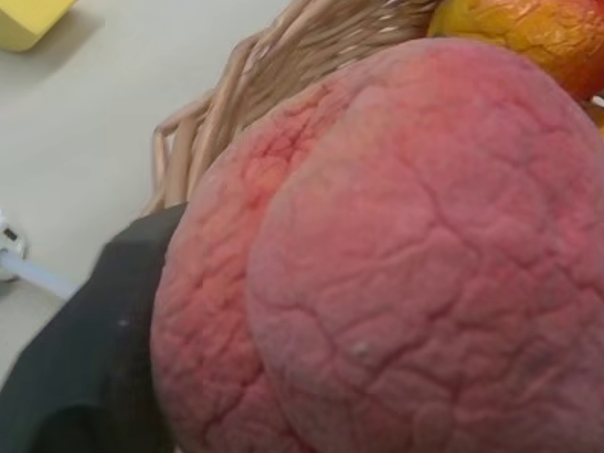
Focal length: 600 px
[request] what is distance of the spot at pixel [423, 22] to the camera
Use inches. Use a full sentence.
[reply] The distance from the camera to the spot at pixel [423, 22] is 7.9 in.
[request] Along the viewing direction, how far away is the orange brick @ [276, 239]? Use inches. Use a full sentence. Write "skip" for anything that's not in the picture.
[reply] skip
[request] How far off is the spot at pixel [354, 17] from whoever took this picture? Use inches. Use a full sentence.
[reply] The scene depth at the spot at pixel [354, 17] is 7.6 in.
